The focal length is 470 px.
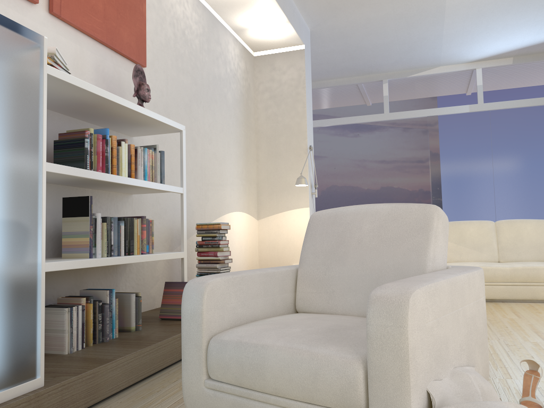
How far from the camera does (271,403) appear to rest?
60.0 inches

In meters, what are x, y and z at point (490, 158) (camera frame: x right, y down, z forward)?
(3.62, -0.76, 7.82)

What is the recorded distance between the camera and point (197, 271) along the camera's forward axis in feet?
13.5

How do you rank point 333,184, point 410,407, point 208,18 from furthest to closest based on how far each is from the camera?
1. point 333,184
2. point 208,18
3. point 410,407

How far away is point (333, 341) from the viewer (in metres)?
1.50

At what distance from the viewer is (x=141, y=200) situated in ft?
12.2

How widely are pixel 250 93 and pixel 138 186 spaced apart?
3628 millimetres

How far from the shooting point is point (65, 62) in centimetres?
254

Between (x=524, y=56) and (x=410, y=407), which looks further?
(x=524, y=56)

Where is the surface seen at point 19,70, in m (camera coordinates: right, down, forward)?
(-0.96, -0.51, 1.79)

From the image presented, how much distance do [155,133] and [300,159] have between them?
2882 millimetres

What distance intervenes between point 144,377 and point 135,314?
57 centimetres

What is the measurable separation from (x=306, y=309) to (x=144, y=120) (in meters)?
1.76

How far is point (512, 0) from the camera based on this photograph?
19.2 ft

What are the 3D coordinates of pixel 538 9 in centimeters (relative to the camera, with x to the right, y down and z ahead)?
(346, -252, 611)

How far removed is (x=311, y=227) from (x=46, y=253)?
1605mm

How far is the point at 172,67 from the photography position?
4.28 metres

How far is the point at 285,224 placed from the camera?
6140 millimetres

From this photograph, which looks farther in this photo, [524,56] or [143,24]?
[524,56]

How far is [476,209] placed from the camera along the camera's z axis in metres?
7.84

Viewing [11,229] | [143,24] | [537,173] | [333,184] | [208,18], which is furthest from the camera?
[333,184]

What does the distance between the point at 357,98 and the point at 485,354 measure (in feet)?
27.1

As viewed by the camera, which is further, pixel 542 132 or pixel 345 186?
pixel 345 186
